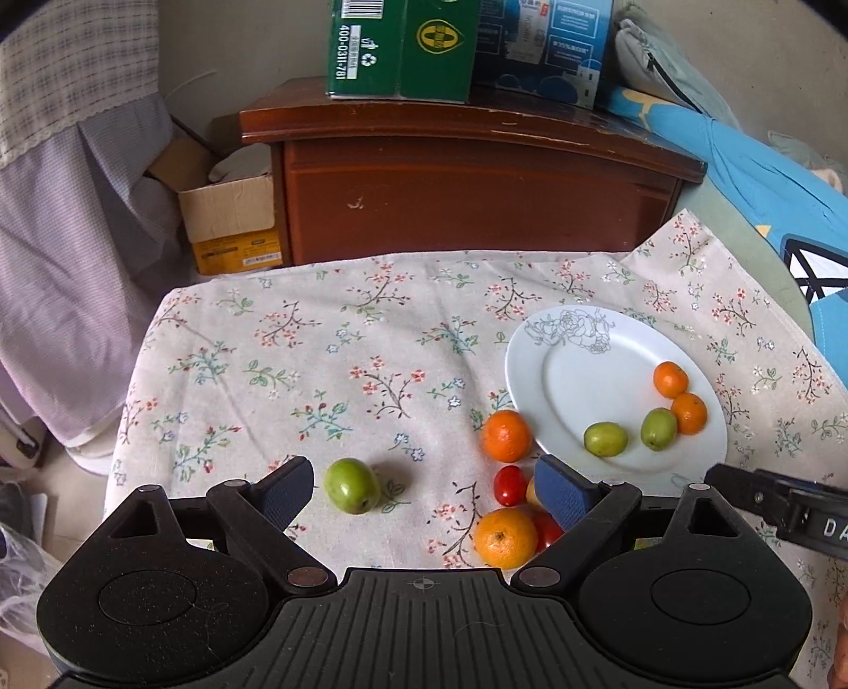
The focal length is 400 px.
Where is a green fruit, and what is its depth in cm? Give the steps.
Location: (351, 484)
Opposite edges: (336, 461), (367, 511)
Size in the image = √((367 − 336)² + (511 − 461)²) = 59 px
True size ≈ 3.3 cm
Distance = focal length × true size / size in the image = 400 × 3.3 / 59 = 22.4 cm
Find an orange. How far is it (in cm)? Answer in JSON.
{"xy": [504, 537], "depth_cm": 18.8}
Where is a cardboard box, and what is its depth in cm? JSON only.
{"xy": [543, 49], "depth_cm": 41.4}
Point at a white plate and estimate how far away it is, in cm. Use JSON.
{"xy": [581, 367], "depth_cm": 31.5}
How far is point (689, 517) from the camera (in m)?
0.071
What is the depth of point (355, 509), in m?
0.205
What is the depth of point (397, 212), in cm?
35.5
